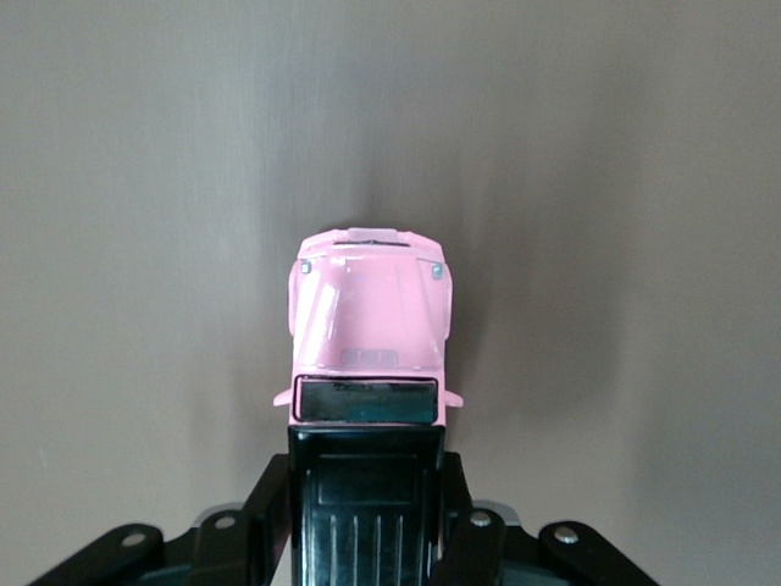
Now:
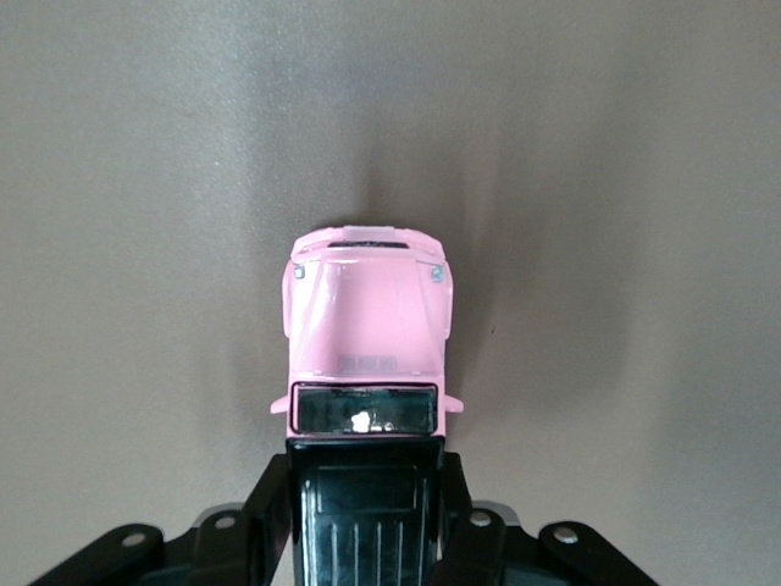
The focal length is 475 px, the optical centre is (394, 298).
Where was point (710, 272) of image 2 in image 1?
[709, 565]
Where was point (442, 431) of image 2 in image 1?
moved
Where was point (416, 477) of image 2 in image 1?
moved
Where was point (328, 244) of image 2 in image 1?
moved
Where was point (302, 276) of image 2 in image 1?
moved
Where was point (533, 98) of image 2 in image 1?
[557, 445]
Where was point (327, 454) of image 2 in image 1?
moved
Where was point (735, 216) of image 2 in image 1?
[726, 522]
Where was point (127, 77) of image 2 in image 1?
[234, 442]
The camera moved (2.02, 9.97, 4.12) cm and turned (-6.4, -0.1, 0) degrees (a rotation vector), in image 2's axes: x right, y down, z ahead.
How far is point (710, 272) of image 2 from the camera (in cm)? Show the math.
In image 1: (709, 565)
Lens distortion: small
Without the rotation = (709, 565) rotated by (6.4, 0.1, 0) degrees = (693, 499)
Parallax in y = 499 - 272 = 227 px
Pixels from centre = 499 - 298 = 201 px
Depth = (focal length * move down - pixels from centre * move ahead) / parallax = (475 * 9.97 - 201 * 4.12) / 227 = (4735.75 - 828.12) / 227 = 3907.63 / 227 = 17.2 cm
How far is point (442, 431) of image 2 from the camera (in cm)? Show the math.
In image 1: it moved, so can't triangulate
Depth by eye: about 13.1 cm
